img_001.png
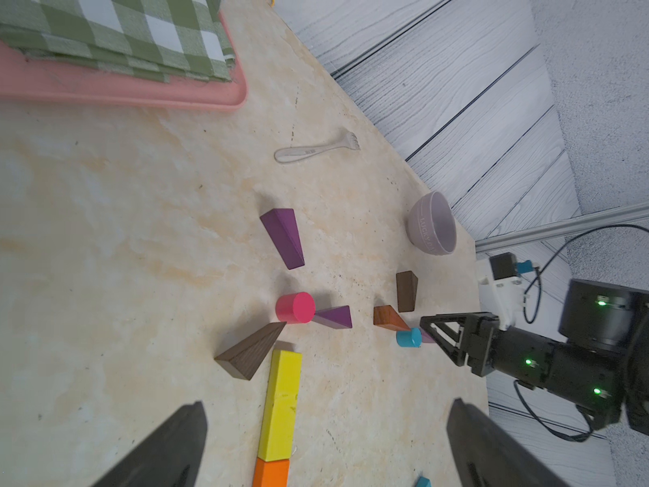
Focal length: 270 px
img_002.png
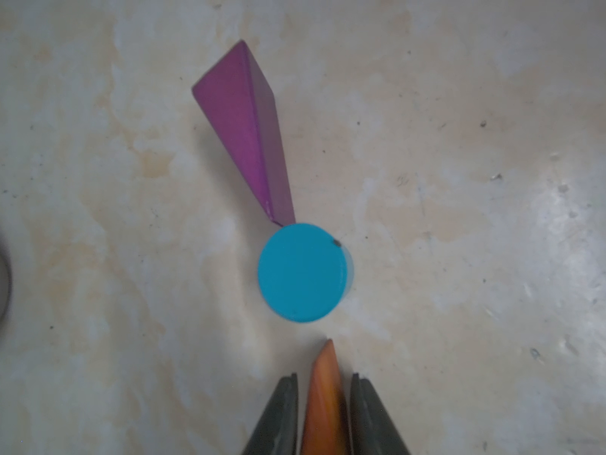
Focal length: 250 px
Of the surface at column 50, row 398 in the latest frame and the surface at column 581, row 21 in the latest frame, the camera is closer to the surface at column 581, row 21 in the latest frame.
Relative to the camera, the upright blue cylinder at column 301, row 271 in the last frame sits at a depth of 78 mm.
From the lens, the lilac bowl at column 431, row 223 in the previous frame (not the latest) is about 477 mm away.
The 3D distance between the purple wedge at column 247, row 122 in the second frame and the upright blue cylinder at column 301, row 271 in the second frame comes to 51 mm.
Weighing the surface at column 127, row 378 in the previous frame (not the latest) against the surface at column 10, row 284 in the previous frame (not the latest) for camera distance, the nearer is the surface at column 10, row 284 in the previous frame (not the latest).
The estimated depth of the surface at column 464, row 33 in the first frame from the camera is 434 mm.
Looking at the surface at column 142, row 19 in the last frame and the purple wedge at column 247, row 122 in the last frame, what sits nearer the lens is the purple wedge at column 247, row 122 in the last frame.
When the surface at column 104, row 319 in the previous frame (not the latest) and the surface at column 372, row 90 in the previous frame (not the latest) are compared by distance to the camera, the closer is the surface at column 104, row 319 in the previous frame (not the latest).
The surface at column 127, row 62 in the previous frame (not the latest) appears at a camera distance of 218 mm.
